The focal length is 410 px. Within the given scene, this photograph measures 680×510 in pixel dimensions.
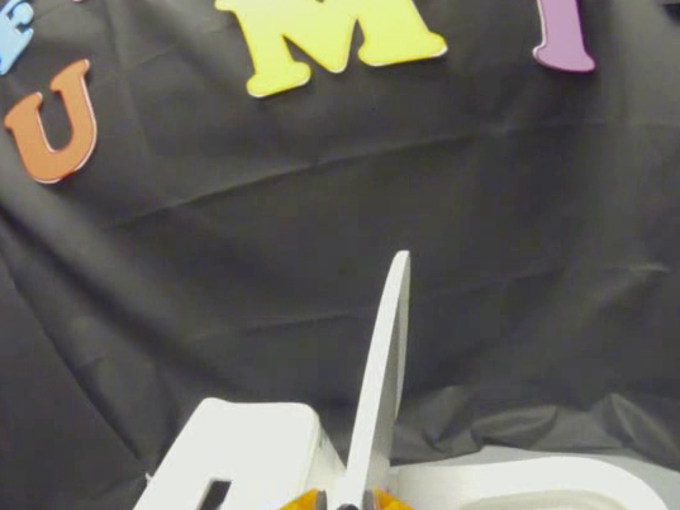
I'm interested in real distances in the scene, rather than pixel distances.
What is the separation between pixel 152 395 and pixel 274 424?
96.2 cm

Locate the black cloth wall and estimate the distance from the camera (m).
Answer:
(414,201), 0.873 m

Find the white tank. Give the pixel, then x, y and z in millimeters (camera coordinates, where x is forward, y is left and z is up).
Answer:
(218, 492), at (373, 144, -302)

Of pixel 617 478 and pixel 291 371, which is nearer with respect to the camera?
pixel 617 478

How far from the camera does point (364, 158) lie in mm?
848

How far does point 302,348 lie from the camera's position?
1.079 m

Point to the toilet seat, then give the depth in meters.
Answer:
[628,504], 0.335 meters

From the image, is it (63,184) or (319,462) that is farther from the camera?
(63,184)

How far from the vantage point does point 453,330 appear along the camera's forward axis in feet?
3.260

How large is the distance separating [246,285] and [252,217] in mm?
209

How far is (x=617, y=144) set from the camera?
722 mm

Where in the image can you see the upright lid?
[386, 379]

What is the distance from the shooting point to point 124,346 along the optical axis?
116.7 cm

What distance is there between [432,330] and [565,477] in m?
0.603

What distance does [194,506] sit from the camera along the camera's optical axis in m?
0.347

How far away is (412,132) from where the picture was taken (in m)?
0.807

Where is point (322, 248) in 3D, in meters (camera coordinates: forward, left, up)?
(0.950, 0.041, 0.018)

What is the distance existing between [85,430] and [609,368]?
1.669 meters

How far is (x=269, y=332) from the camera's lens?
1073 mm

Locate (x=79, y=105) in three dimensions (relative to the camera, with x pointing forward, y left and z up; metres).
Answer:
(0.833, 0.667, 0.495)

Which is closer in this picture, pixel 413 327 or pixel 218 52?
pixel 218 52
